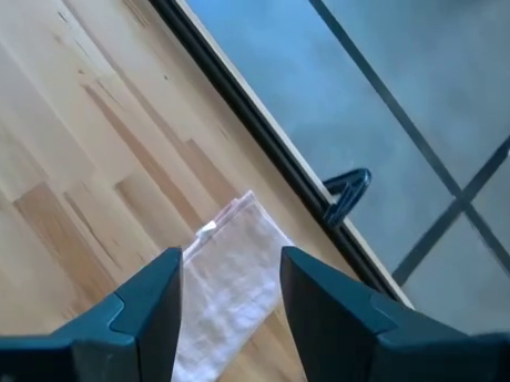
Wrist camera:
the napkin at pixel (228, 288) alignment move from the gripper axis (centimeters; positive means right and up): (2, -18)
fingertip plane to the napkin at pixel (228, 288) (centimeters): 25
